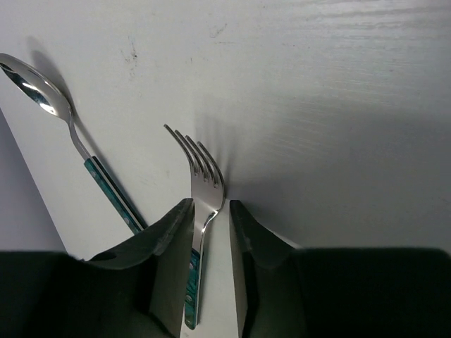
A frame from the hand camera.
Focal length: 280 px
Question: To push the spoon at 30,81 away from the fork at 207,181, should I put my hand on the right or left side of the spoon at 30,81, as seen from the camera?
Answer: right

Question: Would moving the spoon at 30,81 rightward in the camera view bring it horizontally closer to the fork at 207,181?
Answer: yes

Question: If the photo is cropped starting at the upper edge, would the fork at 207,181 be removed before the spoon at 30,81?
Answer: no

